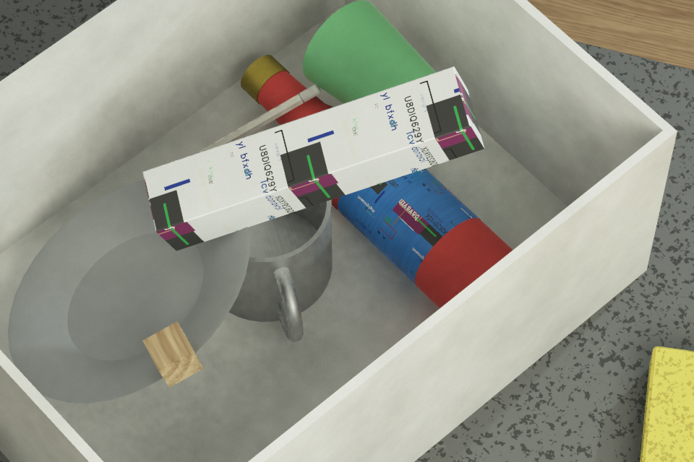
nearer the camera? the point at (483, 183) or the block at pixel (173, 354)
block at pixel (173, 354)
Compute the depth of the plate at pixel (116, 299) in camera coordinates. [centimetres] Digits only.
148
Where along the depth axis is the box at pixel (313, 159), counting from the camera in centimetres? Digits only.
142
